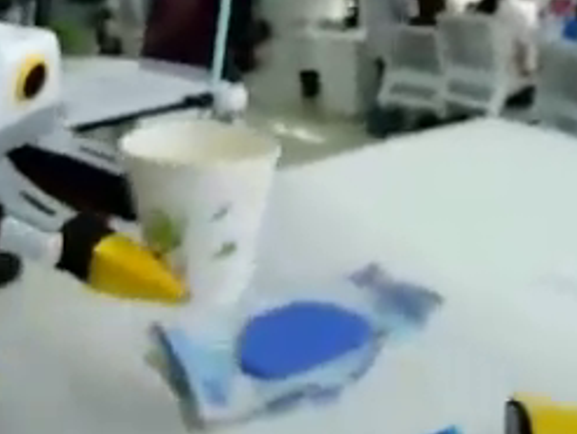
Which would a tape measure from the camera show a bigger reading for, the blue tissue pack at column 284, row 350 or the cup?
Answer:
The blue tissue pack
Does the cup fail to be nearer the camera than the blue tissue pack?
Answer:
No
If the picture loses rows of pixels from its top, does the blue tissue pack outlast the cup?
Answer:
Yes
